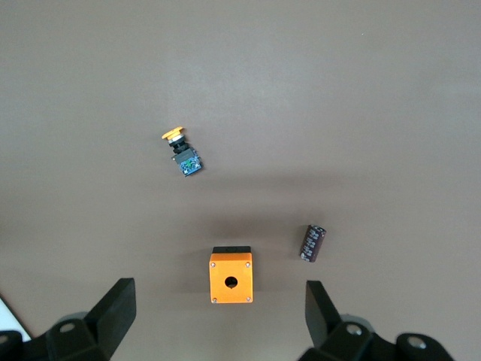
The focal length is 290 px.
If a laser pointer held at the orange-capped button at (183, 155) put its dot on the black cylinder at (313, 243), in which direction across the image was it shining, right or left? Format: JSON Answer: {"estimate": "right"}
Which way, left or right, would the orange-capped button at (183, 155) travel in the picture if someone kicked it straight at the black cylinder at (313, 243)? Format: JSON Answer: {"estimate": "right"}
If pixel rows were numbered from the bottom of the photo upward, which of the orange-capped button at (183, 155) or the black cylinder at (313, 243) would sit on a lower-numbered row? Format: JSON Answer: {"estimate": "the black cylinder"}
